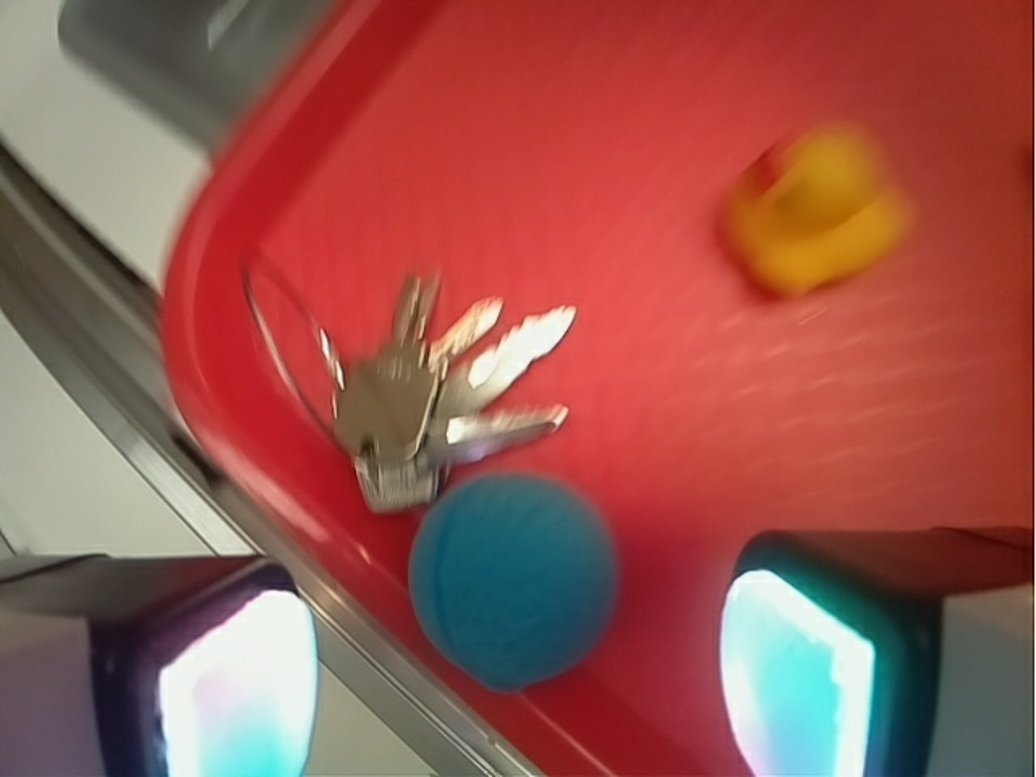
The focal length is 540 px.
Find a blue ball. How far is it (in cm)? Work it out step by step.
Position in the image: (513, 580)
Opposite edges: (440, 650), (586, 504)
Span in pixels = √((586 − 440)² + (650 − 504)²) = 206 px
Actual span ≈ 3.8 cm
Distance from the camera = focal length × actual span / span in pixels = 540 × 3.8 / 206 = 10.0 cm
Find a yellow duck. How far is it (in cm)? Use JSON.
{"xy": [813, 209], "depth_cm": 10.3}
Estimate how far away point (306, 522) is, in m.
0.12
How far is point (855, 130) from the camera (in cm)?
12.2
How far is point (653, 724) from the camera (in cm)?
11.9
